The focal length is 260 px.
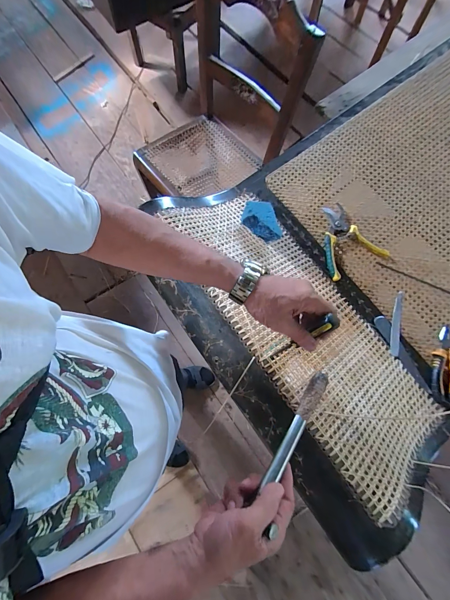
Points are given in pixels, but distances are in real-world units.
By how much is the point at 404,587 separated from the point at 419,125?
1.61 metres

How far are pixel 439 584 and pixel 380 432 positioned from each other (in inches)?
49.47

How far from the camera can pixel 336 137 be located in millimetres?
764

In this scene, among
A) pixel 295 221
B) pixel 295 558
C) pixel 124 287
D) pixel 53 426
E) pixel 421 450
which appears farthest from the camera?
pixel 124 287

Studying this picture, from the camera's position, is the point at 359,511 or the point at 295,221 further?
the point at 295,221

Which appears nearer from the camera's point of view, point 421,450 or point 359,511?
point 359,511

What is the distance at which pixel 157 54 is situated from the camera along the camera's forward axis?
81.93 inches

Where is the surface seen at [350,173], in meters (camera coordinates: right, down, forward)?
(0.314, -0.313, 0.739)

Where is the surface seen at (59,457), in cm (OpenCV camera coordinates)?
(-13.5, 12.9, 19.0)

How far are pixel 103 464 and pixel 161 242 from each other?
0.26 m

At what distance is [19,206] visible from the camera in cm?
20.6

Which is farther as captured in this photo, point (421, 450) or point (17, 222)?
point (421, 450)

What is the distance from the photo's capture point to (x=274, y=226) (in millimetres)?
606

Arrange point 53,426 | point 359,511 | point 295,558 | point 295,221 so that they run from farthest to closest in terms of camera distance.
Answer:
point 295,558 > point 295,221 > point 359,511 > point 53,426

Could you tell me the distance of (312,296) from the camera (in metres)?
0.35

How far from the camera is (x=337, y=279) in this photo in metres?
0.64

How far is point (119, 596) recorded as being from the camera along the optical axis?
0.24 metres

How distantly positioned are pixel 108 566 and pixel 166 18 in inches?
89.89

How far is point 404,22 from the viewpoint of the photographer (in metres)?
2.00

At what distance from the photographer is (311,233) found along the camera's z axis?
2.276 ft

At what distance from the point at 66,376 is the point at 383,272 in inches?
26.98

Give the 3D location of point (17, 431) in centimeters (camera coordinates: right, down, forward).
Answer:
(-13.4, 8.6, 15.1)

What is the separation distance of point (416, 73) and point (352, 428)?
0.94m
